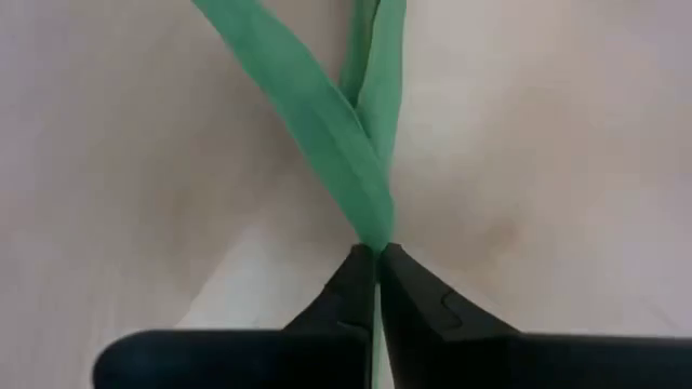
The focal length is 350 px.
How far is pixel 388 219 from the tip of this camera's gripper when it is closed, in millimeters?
12

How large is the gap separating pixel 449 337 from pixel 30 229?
0.395ft

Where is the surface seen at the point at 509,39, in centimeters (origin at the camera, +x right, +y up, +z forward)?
(5.0, 4.9, 10.8)

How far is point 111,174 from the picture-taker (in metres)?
0.10

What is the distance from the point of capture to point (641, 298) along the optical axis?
5.36 inches

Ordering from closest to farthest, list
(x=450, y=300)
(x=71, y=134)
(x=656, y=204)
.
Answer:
1. (x=450, y=300)
2. (x=71, y=134)
3. (x=656, y=204)

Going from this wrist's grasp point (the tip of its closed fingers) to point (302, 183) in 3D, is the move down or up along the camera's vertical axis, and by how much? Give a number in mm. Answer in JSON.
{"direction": "up", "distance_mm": 23}

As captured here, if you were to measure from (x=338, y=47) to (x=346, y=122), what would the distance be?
0.073ft

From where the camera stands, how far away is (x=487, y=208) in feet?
0.39

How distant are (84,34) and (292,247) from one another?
0.272ft

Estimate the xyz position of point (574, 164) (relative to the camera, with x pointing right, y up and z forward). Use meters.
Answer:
(0.078, 0.011, 0.120)

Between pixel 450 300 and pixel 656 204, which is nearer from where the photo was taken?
pixel 450 300

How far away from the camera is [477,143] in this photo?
0.11 metres

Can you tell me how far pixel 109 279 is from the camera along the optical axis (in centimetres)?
10.8

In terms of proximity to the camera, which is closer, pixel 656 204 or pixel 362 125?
pixel 362 125

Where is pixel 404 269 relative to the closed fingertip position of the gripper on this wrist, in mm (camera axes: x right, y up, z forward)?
(3, 1, -24)

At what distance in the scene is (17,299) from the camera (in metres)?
0.11

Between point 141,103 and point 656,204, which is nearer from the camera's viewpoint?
point 141,103

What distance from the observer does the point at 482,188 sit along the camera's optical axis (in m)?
0.12

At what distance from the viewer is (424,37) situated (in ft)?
0.34

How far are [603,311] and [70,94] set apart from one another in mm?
195

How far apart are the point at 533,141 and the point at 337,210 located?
2.72 inches

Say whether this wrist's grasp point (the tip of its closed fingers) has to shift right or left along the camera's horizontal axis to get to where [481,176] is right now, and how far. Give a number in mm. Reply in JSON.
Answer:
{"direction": "right", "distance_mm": 34}

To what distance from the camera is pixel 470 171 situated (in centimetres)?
11.6

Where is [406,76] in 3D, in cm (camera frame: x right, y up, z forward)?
(1.8, 3.7, 10.6)

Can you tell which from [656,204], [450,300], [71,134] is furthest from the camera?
[656,204]

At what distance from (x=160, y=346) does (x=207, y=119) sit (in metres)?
0.08
